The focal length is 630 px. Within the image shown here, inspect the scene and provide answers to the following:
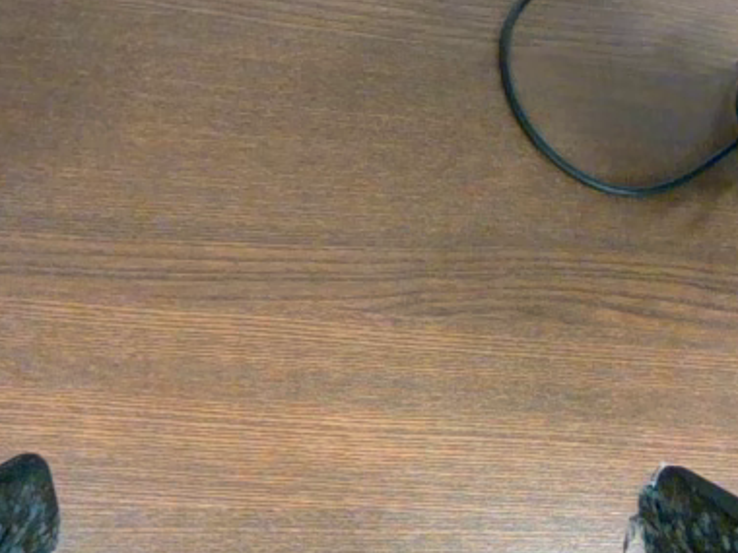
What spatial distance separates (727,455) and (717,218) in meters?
0.139

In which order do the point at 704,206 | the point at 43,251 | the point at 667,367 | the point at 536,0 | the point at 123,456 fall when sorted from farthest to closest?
1. the point at 536,0
2. the point at 704,206
3. the point at 667,367
4. the point at 43,251
5. the point at 123,456

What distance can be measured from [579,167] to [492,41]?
0.097 meters

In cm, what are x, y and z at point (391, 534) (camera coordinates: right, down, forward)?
(1.1, 12.7, 31.1)

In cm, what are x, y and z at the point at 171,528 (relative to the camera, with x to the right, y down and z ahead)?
(-9.4, 12.0, 29.9)

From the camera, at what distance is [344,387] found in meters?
0.326

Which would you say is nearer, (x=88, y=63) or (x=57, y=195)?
(x=57, y=195)

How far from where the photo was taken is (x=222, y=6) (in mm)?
377

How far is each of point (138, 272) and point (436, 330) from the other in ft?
0.525

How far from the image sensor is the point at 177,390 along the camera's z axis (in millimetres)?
316

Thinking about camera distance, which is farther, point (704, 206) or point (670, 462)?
point (704, 206)

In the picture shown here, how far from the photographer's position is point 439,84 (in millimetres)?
381

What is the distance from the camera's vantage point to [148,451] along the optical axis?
0.307 m

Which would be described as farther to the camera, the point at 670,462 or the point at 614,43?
the point at 614,43

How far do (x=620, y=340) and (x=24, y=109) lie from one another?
355mm

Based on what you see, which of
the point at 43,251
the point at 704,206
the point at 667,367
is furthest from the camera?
the point at 704,206

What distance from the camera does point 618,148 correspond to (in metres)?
0.385

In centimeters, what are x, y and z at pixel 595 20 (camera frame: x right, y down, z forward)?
(14.7, -16.7, 40.9)

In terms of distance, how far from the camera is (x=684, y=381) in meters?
0.350

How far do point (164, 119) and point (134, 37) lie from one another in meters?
0.056

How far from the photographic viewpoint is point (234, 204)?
345mm

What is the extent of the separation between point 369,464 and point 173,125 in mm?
214

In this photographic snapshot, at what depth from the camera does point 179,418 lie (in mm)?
313
